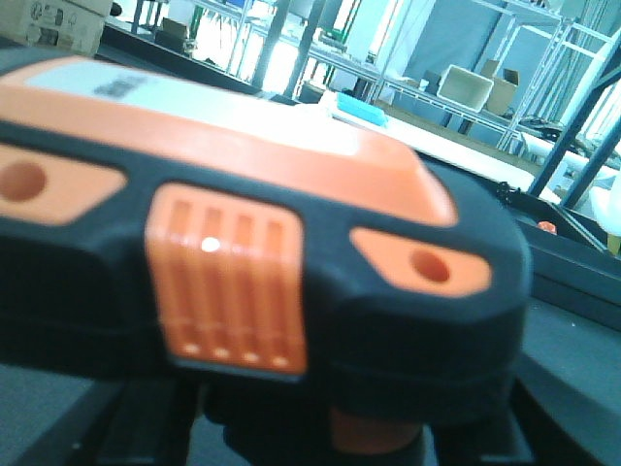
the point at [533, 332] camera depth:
672 mm
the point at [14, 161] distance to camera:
60 mm
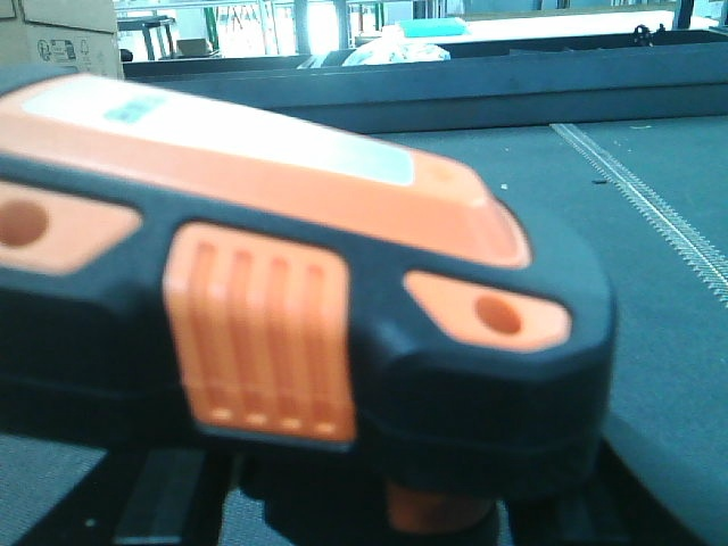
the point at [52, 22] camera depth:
808 mm
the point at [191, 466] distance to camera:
85 mm
